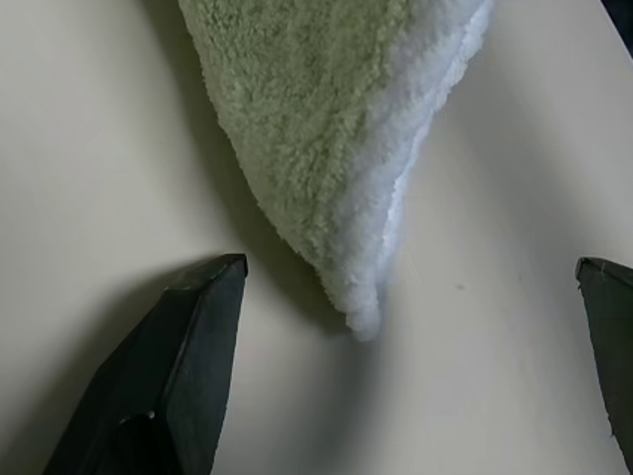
- Quick check: how far is the spot at pixel (237,394) from the spot at pixel (379,168)? Measure in centimetres.
- Around 5.7 cm
- What distance is there between the spot at pixel (421,70) and the spot at pixel (375,156)? Measure in centimetres.
- Around 1.8 cm
- Need depth of the spot at pixel (421,70) from the camera. Measure in centimetres.
- Around 9.5 cm
- Of the spot at pixel (364,342) and the spot at pixel (34,64), which has the smaller depth?
- The spot at pixel (34,64)
- What is the Euclidean distance between the spot at pixel (34,64) and the spot at pixel (242,261)? Measure in centimetres.
- Around 5.6 cm
- What distance separates the spot at pixel (237,394) from the camera? Measure in centimetres.
- Around 12.7 cm
